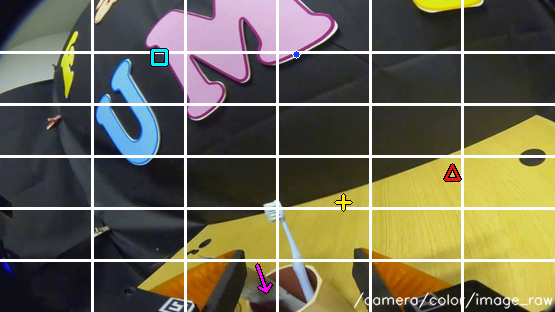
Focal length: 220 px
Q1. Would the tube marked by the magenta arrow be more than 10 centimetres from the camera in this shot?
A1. yes

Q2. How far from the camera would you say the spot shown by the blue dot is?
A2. 31.7 centimetres

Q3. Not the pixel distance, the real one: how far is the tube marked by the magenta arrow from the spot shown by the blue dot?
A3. 35.9 centimetres

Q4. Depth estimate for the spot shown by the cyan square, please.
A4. 38.6 centimetres

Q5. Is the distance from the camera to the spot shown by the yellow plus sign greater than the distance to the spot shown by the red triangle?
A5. yes

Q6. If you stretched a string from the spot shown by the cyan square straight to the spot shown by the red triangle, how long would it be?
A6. 63.3 centimetres

